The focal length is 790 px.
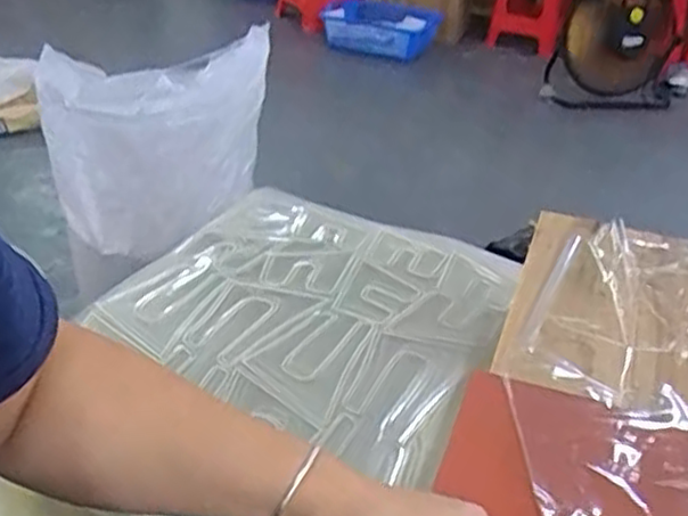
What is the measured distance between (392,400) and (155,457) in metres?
0.405

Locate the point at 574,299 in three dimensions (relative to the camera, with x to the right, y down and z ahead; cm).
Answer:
(22.8, 4.0, 78.0)

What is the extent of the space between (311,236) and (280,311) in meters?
0.190

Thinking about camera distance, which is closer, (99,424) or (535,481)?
(99,424)

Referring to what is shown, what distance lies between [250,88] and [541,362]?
0.809m

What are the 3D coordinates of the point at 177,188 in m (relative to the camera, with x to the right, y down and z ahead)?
(-0.272, -0.113, 1.298)

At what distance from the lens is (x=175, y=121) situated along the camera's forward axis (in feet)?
4.200

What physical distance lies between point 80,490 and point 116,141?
956 millimetres

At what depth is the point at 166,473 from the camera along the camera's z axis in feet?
1.423

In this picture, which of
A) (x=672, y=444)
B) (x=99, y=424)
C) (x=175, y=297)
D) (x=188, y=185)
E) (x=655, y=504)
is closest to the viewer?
(x=99, y=424)

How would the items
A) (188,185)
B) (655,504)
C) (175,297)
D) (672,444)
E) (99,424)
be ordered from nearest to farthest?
1. (99,424)
2. (655,504)
3. (672,444)
4. (175,297)
5. (188,185)

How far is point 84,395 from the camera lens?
0.429 m

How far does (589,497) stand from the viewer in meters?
0.534

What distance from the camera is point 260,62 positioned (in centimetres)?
131.9

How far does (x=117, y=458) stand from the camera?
433mm

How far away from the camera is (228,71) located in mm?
1309

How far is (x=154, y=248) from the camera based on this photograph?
1303 mm

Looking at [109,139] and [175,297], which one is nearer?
[175,297]

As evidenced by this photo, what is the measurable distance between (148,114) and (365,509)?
0.987 metres

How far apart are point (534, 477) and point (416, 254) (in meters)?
0.540

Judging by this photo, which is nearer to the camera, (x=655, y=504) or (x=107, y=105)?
(x=655, y=504)

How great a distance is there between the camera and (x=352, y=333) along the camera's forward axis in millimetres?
897

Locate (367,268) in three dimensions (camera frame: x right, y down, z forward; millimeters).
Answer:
(30, 13, 1011)
